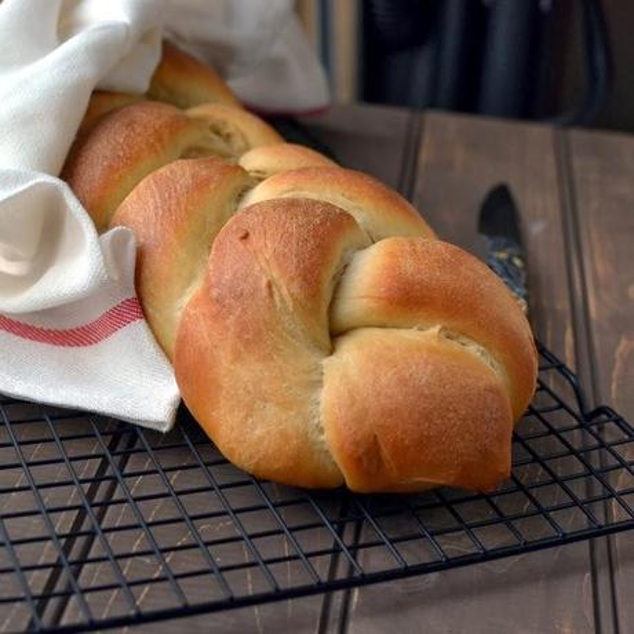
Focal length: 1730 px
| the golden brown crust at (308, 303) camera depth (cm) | 75 |
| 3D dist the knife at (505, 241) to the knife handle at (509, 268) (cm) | 3 |
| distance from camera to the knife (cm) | 97 |
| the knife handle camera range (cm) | 94 |
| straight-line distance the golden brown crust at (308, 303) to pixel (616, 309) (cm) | 26 |
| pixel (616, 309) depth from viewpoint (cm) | 95 |
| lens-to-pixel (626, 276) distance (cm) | 99 |
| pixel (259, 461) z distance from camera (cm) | 74 |
